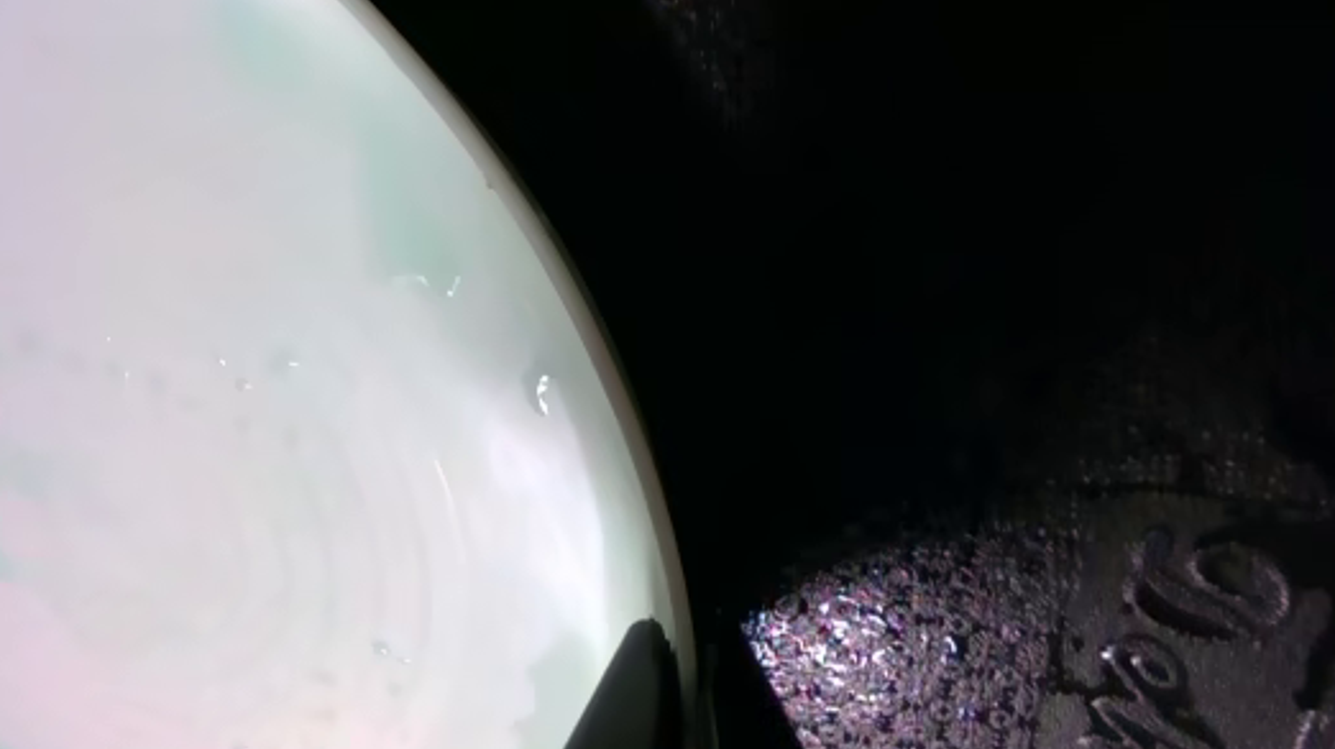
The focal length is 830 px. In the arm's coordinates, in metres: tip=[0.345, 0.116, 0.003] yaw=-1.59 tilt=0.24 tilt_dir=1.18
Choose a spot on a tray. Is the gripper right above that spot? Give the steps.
Tray: at (1088, 438)
Going straight down, the gripper lands at: (685, 640)
Offset right in the picture ≈ 0.040 m
Offset up in the picture ≈ 0.032 m
Picture right, in the arm's axes = (cos(yaw), sin(yaw)) = (cos(-1.59), sin(-1.59)) = (-0.019, -1.000)
Picture up, in the arm's axes = (-sin(yaw), cos(yaw)) = (1.000, -0.019)
Move = offset right × picture right + offset up × picture up = 0.040 × (-0.019, -1.000) + 0.032 × (1.000, -0.019) = (0.031, -0.041) m
Target = tip + move = (0.345, 0.116) + (0.031, -0.041) = (0.376, 0.075) m
Distance to move = √(0.031² + (-0.041)²) = 0.051 m
Lined up (within 0.02 m)? 0.051 ≥ 0.02, so no
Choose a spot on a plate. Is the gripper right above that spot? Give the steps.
Plate: at (193, 389)
Going straight down, the gripper lands at: (685, 640)
Offset right in the picture ≈ -0.068 m
Offset up in the picture ≈ 0.027 m
Picture right, in the arm's axes = (cos(yaw), sin(yaw)) = (cos(-1.59), sin(-1.59)) = (-0.019, -1.000)
Picture up, in the arm's axes = (-sin(yaw), cos(yaw)) = (1.000, -0.019)
Move = offset right × picture right + offset up × picture up = -0.068 × (-0.019, -1.000) + 0.027 × (1.000, -0.019) = (0.028, 0.067) m
Target = tip + move = (0.345, 0.116) + (0.028, 0.067) = (0.373, 0.183) m
Distance to move = √(0.028² + 0.067²) = 0.073 m
Lined up (within 0.02 m)? 0.073 ≥ 0.02, so no
